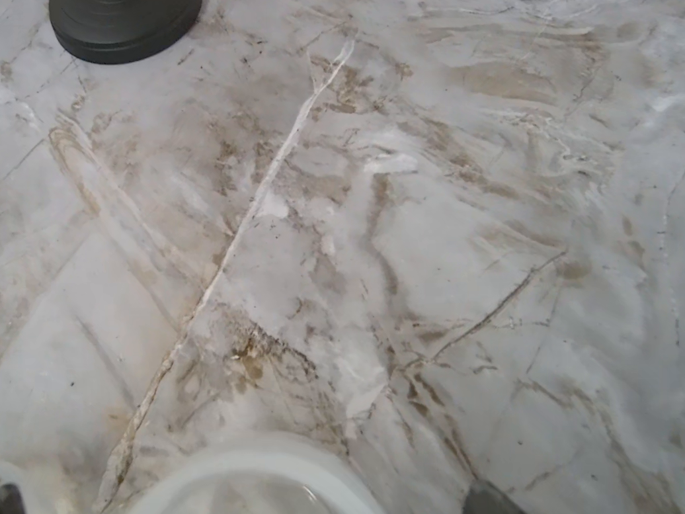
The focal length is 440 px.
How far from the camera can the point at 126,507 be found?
0.180 metres

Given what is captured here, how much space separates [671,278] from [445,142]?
0.124 m

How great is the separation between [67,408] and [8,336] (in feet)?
0.171

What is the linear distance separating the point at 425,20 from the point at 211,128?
166mm

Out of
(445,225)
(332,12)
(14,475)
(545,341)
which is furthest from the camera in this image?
(332,12)

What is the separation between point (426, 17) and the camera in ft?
1.069

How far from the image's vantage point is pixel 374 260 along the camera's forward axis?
0.797 ft

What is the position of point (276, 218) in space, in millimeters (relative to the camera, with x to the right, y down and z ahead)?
(-39, -20, 248)

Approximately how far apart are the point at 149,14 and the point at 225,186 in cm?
14.4

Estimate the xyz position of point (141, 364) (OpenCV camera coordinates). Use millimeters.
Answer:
(-100, 50, 205)

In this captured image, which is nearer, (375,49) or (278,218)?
(278,218)

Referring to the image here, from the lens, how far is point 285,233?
0.245 m

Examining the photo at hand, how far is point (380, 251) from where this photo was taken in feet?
0.807

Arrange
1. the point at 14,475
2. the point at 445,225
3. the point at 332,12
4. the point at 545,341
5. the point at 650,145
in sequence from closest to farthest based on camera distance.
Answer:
the point at 14,475 → the point at 545,341 → the point at 445,225 → the point at 650,145 → the point at 332,12

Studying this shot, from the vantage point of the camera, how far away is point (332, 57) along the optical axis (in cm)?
30.5

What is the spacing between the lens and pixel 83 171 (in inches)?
9.78

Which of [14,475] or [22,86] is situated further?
[22,86]

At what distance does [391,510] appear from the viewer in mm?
195

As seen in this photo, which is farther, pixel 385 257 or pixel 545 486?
pixel 385 257

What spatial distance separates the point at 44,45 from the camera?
0.291m

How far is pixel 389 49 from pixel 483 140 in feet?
0.284

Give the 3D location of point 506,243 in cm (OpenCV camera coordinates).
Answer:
(8.2, -0.7, 25.5)

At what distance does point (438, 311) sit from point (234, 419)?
11.1cm
